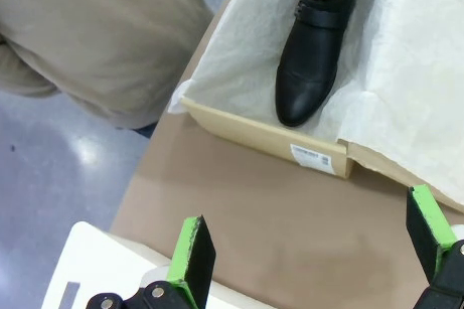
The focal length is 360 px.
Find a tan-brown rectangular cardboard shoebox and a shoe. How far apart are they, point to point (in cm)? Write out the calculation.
Tan-brown rectangular cardboard shoebox: at (274, 140), depth: about 42.7 cm
Shoe: at (305, 76), depth: about 47.0 cm
Offset across the image: about 8.8 cm
Depth offset = 47.0 - 42.7 = 4.3 cm
Total distance = sqrt(offset across the image^2 + depth offset^2) = sqrt(8.8^2 + 4.3^2) = 9.8 cm
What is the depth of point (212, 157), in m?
0.52
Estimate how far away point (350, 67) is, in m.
0.51
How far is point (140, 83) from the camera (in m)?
0.62
